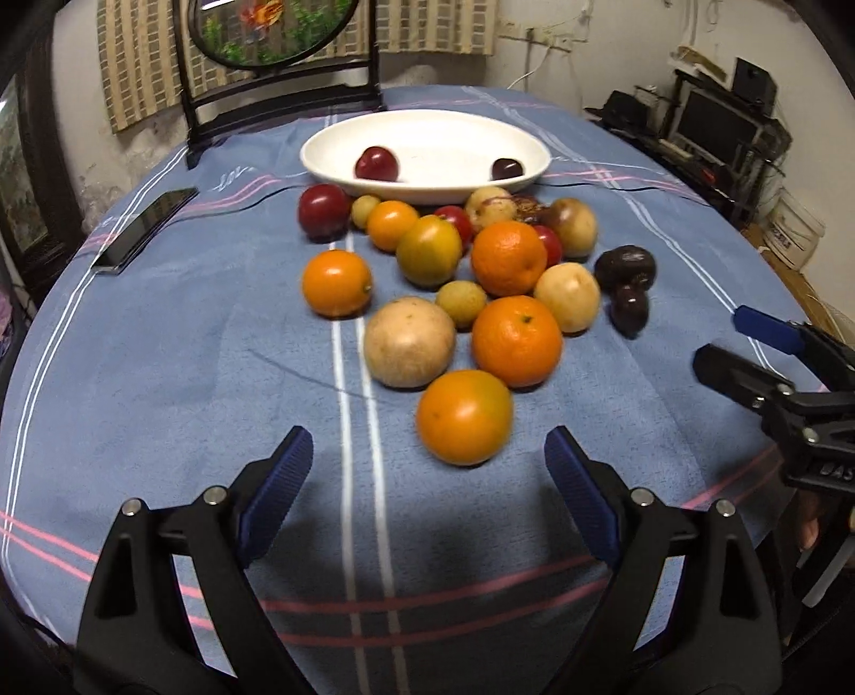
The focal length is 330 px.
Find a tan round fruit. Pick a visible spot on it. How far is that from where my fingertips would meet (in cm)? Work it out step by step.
Where the fingertips would meet: at (426, 424), depth ≈ 13.1 cm
Tan round fruit: at (409, 342), depth ≈ 13.9 cm
Ahead = object depth − fingertip depth = 13.9 − 13.1 = 0.8 cm
Right of the fingertips ≈ -0.7 cm
Down from the fingertips ≈ -3.3 cm
Straight-line distance = √(ahead² + right² + down²) = √(0.8² + (-0.7)² + (-3.3)²) = 3.5 cm
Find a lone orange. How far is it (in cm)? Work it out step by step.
Pixel: (337, 284)
Opposite edges: (301, 288), (372, 278)
Apparent size = √((372 − 301)² + (288 − 278)²) = 72 px
True size ≈ 3.8 cm
Depth = focal length × true size ÷ apparent size = 330 × 3.8 ÷ 72 = 17.4 cm
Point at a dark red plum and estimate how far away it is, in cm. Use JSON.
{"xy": [324, 210], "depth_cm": 21.0}
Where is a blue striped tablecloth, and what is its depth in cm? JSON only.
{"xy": [161, 348], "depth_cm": 16.2}
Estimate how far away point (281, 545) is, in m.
0.10
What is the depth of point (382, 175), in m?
0.24
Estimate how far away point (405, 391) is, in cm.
15.2
